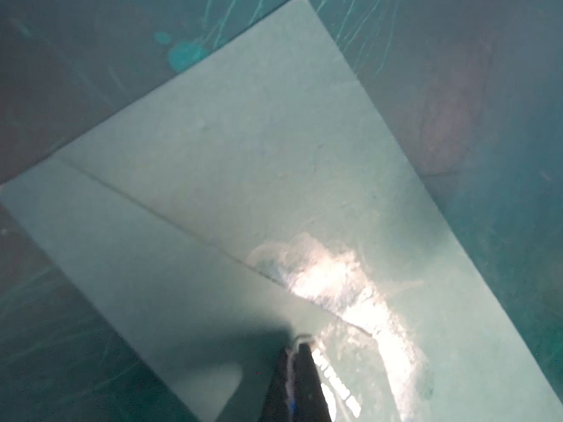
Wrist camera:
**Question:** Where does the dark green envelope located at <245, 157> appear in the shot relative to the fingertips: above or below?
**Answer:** above

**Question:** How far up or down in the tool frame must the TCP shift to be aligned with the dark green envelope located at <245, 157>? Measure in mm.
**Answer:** 53 millimeters up

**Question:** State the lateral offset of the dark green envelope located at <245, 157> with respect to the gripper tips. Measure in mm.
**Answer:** 17 millimeters to the left

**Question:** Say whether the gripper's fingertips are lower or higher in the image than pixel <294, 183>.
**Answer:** lower

